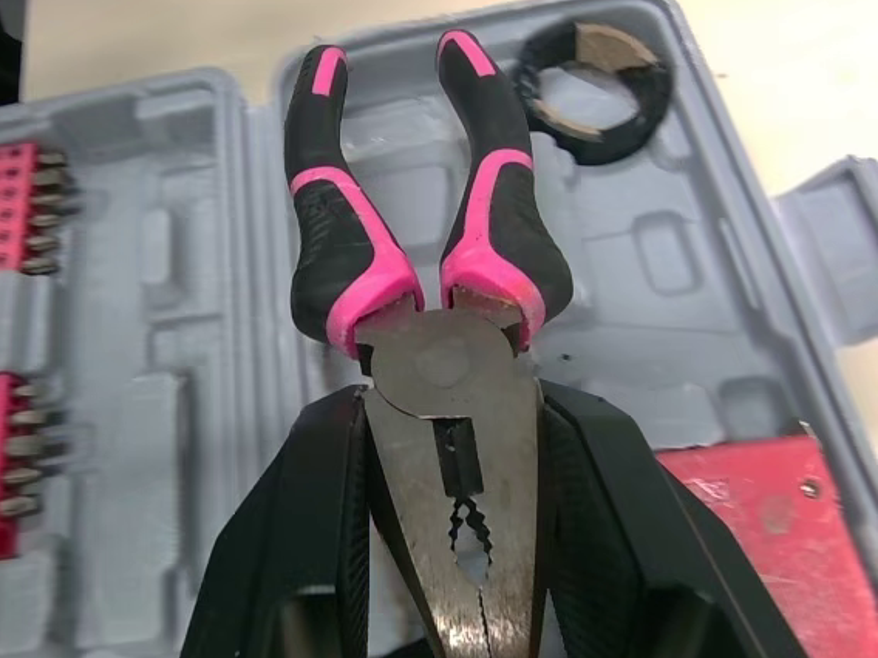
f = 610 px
In a nearest-first ordering of the pliers at column 453, row 410 and the black tape roll at column 605, row 48 by distance from the camera, would placing the black tape roll at column 605, row 48 first be correct or wrong?
=> wrong
Counting the pliers at column 453, row 410 and the black tape roll at column 605, row 48, how many lie further left in the image than the black tape roll at column 605, row 48: one or none?
=> one
Using top-left origin pixel coordinates, which of the pliers at column 453, row 410 or the black tape roll at column 605, row 48 has the maximum vertical coordinate?
=> the pliers
If the two were slid sideways, each keeping its distance from the camera, until they overlapped in the picture, which of the black tape roll at column 605, row 48 or the pliers at column 453, row 410 would be partly hidden?
=> the black tape roll
If the photo were read like a map with north at the top, which of the black tape roll at column 605, row 48 or the pliers at column 453, row 410 would be further north?
=> the black tape roll
